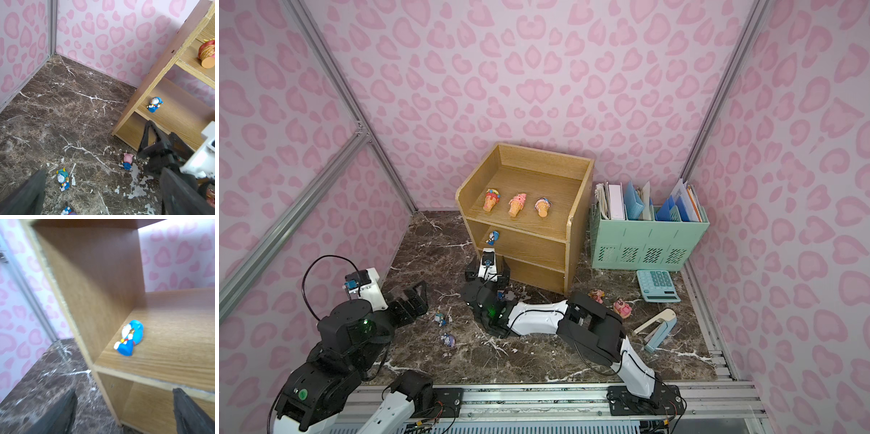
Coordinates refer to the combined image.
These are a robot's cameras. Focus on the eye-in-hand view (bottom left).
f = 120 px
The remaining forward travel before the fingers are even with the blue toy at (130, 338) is 6.4 centimetres.
